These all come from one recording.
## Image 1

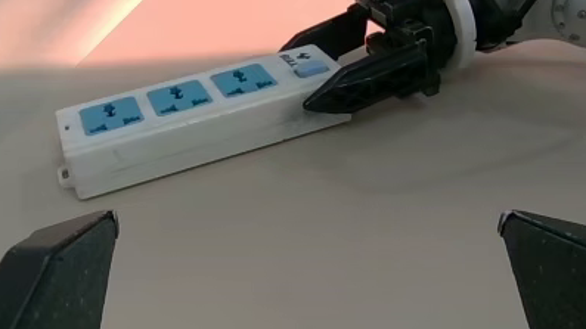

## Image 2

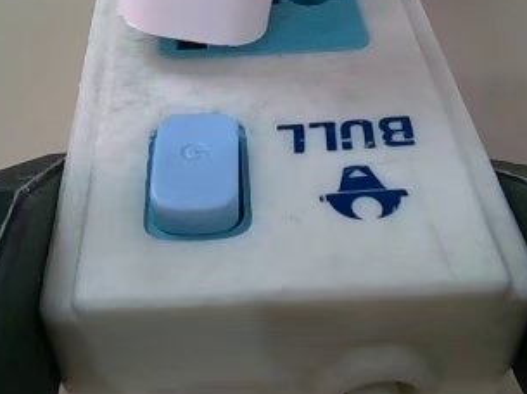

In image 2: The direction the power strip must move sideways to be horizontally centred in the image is left.
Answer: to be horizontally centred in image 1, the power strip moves right.
